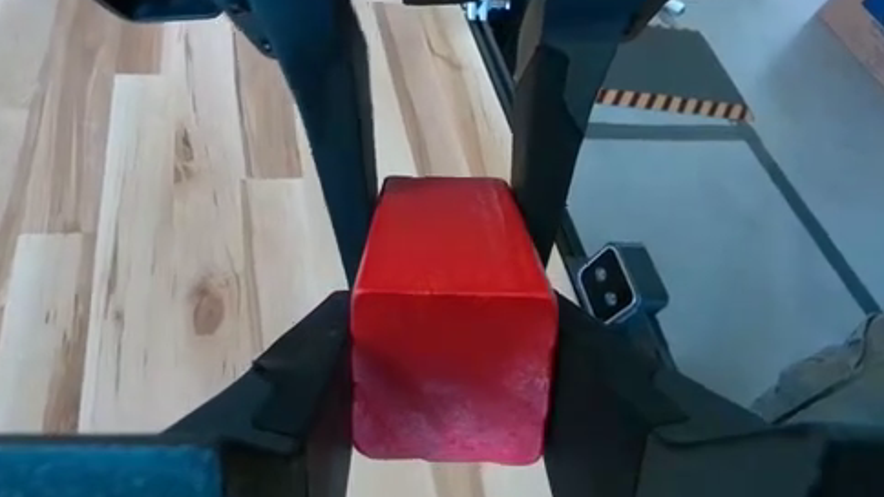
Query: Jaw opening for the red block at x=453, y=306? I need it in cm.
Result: The red block at x=453, y=306: about 3.0 centimetres.
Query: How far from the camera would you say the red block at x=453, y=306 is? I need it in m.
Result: That's 0.087 metres.
